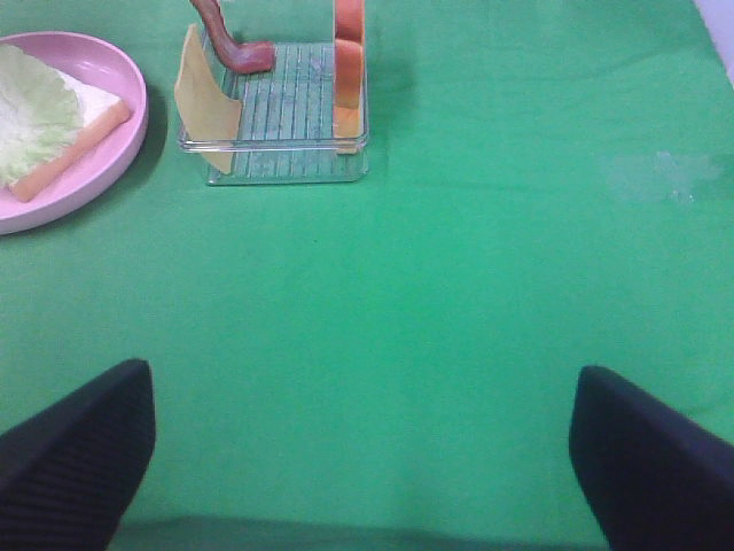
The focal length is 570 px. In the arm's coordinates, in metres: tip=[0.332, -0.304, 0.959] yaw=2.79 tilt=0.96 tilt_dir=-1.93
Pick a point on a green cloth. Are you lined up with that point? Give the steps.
Green cloth: pixel (459, 288)
Going straight down, the gripper lands at: (357, 549)
Gap right in the picture ~ 0.067 m
Gap up in the picture ~ 0.151 m
Picture right, in the arm's axes = (cos(yaw), sin(yaw)) = (cos(2.79), sin(2.79)) = (-0.939, 0.344)
Picture up, in the arm's axes = (-sin(yaw), cos(yaw)) = (-0.344, -0.939)
Move = gap right * picture right + gap up * picture up = 0.067 * (-0.939, 0.344) + 0.151 * (-0.344, -0.939) = (-0.115, -0.119) m
Goal = tip + move = (0.332, -0.304) + (-0.115, -0.119) = (0.217, -0.423) m
Length of the move = sqrt((-0.115)**2 + (-0.119)**2) = 0.165 m
Lined up (within 0.02 m)? 0.165 >= 0.02, so no
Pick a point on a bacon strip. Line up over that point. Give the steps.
Bacon strip: pixel (235, 48)
Going straight down, the gripper lands at: (357, 549)
Gap right in the picture ~ -0.103 m
Gap up in the picture ~ 0.382 m
Picture right, in the arm's axes = (cos(yaw), sin(yaw)) = (cos(2.79), sin(2.79)) = (-0.939, 0.344)
Picture up, in the arm's axes = (-sin(yaw), cos(yaw)) = (-0.344, -0.939)
Move = gap right * picture right + gap up * picture up = -0.103 * (-0.939, 0.344) + 0.382 * (-0.344, -0.939) = (-0.035, -0.394) m
Goal = tip + move = (0.332, -0.304) + (-0.035, -0.394) = (0.297, -0.698) m
Length of the move = sqrt((-0.035)**2 + (-0.394)**2) = 0.396 m
Already lined up (within 0.02 m)? 0.396 >= 0.02, so no
